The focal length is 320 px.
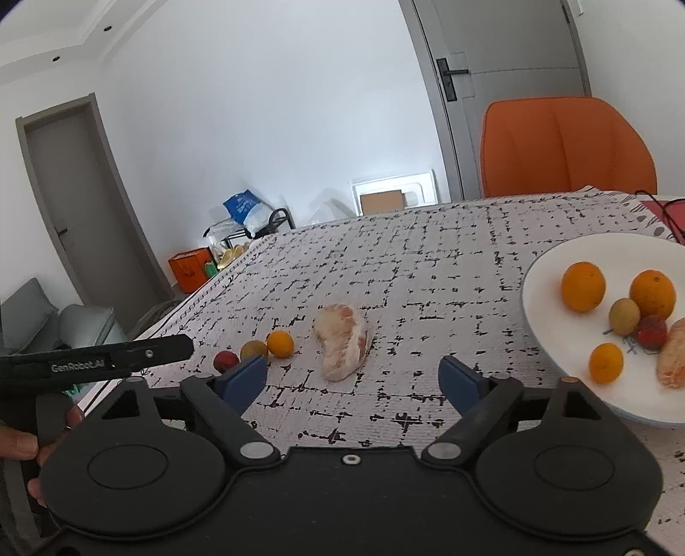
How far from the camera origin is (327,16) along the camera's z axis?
1282 millimetres

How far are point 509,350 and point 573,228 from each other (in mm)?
225

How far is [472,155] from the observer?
150.3 centimetres

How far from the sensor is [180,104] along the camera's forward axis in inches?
70.27

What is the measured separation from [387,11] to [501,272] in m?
1.657

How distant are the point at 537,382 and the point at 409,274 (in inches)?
7.29

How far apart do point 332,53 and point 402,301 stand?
1690 millimetres

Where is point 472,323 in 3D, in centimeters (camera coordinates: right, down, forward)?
(9.8, 3.3, 24.8)

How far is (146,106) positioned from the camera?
1832 mm

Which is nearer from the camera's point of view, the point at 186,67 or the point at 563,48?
the point at 563,48

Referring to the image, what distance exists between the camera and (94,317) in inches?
51.07

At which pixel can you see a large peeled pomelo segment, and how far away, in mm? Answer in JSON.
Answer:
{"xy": [343, 340], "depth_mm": 255}

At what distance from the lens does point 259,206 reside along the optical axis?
1.966 metres

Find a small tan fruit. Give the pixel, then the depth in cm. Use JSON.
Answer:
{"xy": [624, 315], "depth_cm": 16.2}

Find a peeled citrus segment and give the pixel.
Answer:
[672, 362]

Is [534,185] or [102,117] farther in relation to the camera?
[102,117]

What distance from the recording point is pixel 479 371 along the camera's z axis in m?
0.203

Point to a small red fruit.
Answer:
[652, 332]

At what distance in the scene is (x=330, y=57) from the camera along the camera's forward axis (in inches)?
56.05

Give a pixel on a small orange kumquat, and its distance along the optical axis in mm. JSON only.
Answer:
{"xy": [279, 343], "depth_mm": 276}

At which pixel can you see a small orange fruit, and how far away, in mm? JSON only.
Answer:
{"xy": [606, 362], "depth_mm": 141}

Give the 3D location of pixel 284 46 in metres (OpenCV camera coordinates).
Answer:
(-0.391, -1.362, 1.442)

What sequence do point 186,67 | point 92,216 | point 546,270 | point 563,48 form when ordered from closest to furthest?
1. point 546,270
2. point 563,48
3. point 186,67
4. point 92,216
